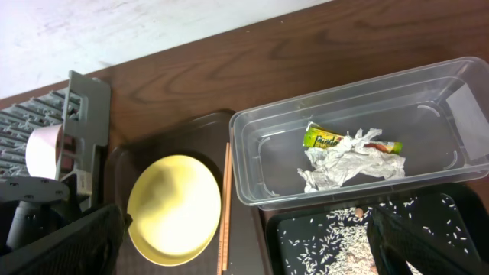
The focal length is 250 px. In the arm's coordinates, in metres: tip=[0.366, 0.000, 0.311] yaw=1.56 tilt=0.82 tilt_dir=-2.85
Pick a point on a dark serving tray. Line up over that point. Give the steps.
Dark serving tray: pixel (197, 140)
Going straight down, the gripper lands at: (305, 226)
Offset right in the image ≈ -0.191 m
Offset up in the image ≈ 0.154 m
Image right, in the arm's axes = (cos(yaw), sin(yaw)) = (cos(1.56), sin(1.56)) = (0.011, 1.000)
Image up, in the arm's axes = (-sin(yaw), cos(yaw)) = (-1.000, 0.011)
Move = offset right × image right + offset up × image up = -0.191 × (0.011, 1.000) + 0.154 × (-1.000, 0.011) = (-0.156, -0.189) m
Target = tip + move = (0.366, 0.000) + (-0.156, -0.189) = (0.210, -0.189) m
Distance to move = √((-0.156)² + (-0.189)²) = 0.245 m
Lined up already (within 0.02 m)? 0.245 ≥ 0.02, so no
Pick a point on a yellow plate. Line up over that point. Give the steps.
Yellow plate: pixel (173, 206)
Going straight down, the gripper lands at: (305, 226)
Offset right in the image ≈ -0.229 m
Offset up in the image ≈ 0.031 m
Image right, in the arm's axes = (cos(yaw), sin(yaw)) = (cos(1.56), sin(1.56)) = (0.011, 1.000)
Image up, in the arm's axes = (-sin(yaw), cos(yaw)) = (-1.000, 0.011)
Move = offset right × image right + offset up × image up = -0.229 × (0.011, 1.000) + 0.031 × (-1.000, 0.011) = (-0.034, -0.229) m
Target = tip + move = (0.366, 0.000) + (-0.034, -0.229) = (0.332, -0.229) m
Distance to move = √((-0.034)² + (-0.229)²) = 0.232 m
Lined up already (within 0.02 m)? 0.232 ≥ 0.02, so no
